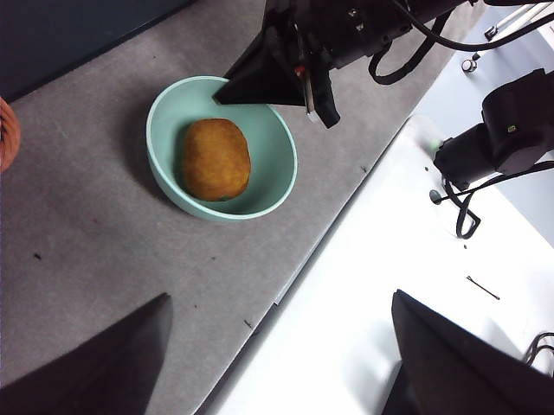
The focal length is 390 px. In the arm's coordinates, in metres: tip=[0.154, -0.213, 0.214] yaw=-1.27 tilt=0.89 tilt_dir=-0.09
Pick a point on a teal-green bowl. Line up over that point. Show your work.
Teal-green bowl: pixel (187, 103)
Spot straight below the gripper: (168, 355)
Offset right in the picture ≈ -0.016 m (as if seen from straight overhead; perspective puts the point's pixel right of the landing spot)
Offset up in the picture ≈ 0.187 m
Picture right, in the arm's axes = (cos(yaw), sin(yaw)) = (cos(-1.27), sin(-1.27)) = (0.296, -0.955)
Picture up, in the arm's axes = (-sin(yaw), cos(yaw)) = (0.955, 0.296)
Move = offset right * picture right + offset up * picture up = -0.016 * (0.296, -0.955) + 0.187 * (0.955, 0.296) = (0.174, 0.071) m
New position = tip + move = (0.154, -0.213) + (0.174, 0.071) = (0.328, -0.142) m
Length of the move = sqrt(0.174^2 + 0.071^2) = 0.188 m
Already lined up (within 0.02 m)? 0.188 >= 0.02, so no
